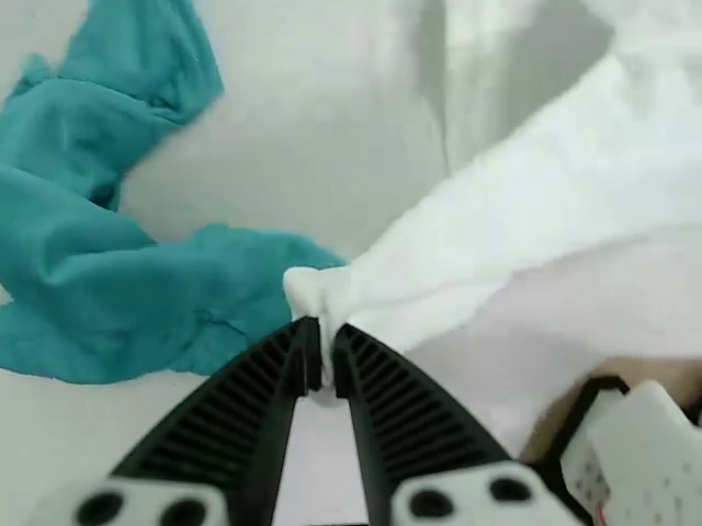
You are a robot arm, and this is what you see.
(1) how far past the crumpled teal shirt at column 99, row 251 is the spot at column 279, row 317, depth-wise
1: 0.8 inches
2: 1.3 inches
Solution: 2
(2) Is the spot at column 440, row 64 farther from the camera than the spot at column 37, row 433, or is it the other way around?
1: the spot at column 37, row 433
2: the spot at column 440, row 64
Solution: 1
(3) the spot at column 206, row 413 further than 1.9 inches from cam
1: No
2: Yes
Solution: 2
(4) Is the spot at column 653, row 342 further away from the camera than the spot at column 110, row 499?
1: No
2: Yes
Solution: 2
